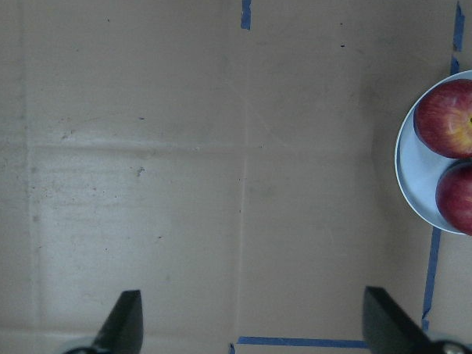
Straight-line range from the fingertips to the apple at (x=443, y=112): 29.5 cm.
The lateral correction needed for the plate at (x=420, y=166) is to the right.
In the pointing direction, the distance still to close between the jaws and the plate at (x=420, y=166) is 25.9 cm.
In the wrist camera image, pointing straight at the plate at (x=420, y=166) requires the gripper to move up.
